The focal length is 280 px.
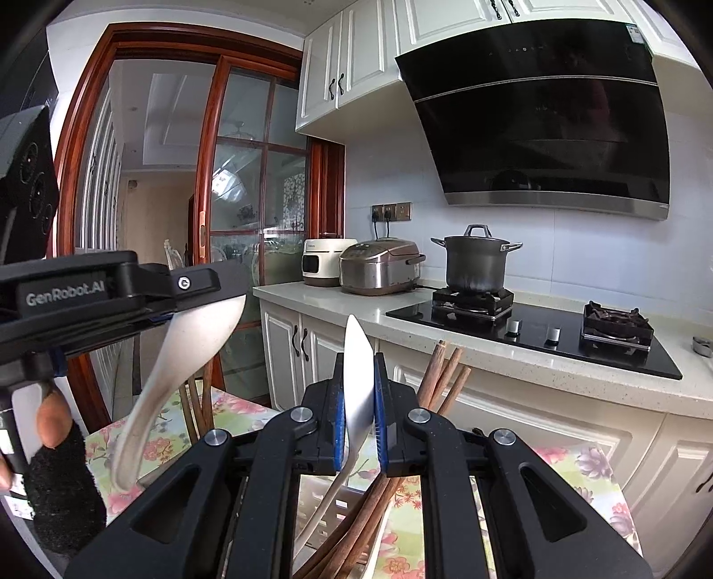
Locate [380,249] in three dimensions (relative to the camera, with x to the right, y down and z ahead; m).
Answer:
(0.084, -0.169, 1.022)

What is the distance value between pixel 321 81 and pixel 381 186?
2.199 ft

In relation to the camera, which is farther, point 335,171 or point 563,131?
point 335,171

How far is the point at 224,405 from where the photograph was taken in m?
0.449

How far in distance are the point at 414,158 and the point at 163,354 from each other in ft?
4.460

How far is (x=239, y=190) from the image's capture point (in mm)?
1293

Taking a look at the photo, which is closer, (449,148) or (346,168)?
(449,148)

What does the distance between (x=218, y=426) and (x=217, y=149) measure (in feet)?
4.379

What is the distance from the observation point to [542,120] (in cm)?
58.1

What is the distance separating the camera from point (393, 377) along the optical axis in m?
0.714

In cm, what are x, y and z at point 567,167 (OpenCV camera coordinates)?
(66.8, -40.7, 62.2)

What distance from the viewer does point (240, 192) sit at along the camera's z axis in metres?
1.301

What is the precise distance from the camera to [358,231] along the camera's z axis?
1559mm

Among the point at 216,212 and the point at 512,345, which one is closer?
the point at 512,345

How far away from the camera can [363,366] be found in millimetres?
112

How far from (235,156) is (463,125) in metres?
1.128

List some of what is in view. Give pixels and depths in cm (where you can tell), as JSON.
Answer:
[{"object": "black hob", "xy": [535, 329], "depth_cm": 59.2}, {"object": "white counter", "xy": [356, 307], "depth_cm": 88.5}, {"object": "grey pot", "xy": [476, 262], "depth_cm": 73.0}, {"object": "holder", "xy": [339, 514]}]

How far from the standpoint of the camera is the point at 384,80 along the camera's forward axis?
0.824 metres
